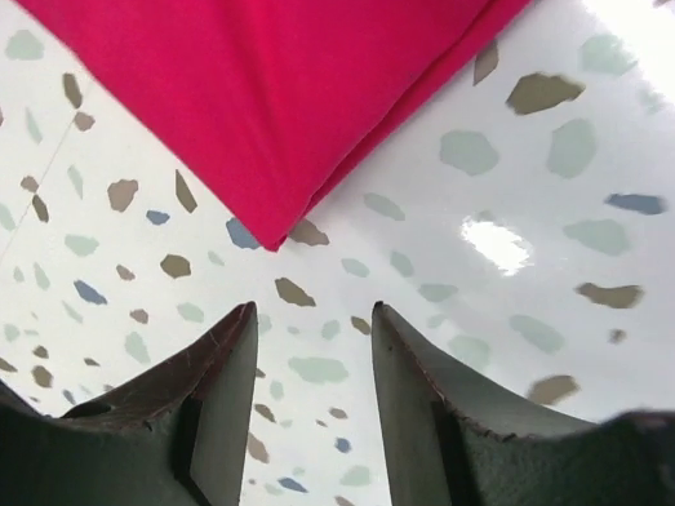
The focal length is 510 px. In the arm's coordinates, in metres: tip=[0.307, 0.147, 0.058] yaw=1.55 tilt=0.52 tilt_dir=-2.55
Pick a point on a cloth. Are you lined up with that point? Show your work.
Cloth: pixel (271, 56)
Going straight down, the gripper lands at: (357, 241)
Gap right in the image ~ -0.027 m
Gap up in the image ~ 0.066 m
Image right, in the arm's axes = (cos(yaw), sin(yaw)) = (cos(1.55), sin(1.55)) = (0.021, 1.000)
Image up, in the arm's axes = (-sin(yaw), cos(yaw)) = (-1.000, 0.021)
Move = gap right * image right + gap up * image up = -0.027 * (0.021, 1.000) + 0.066 * (-1.000, 0.021) = (-0.067, -0.026) m
Target = tip + move = (0.307, 0.147) + (-0.067, -0.026) = (0.240, 0.121) m
Length of the move = sqrt((-0.067)**2 + (-0.026)**2) = 0.072 m
Lined up (within 0.02 m)? 0.072 >= 0.02, so no
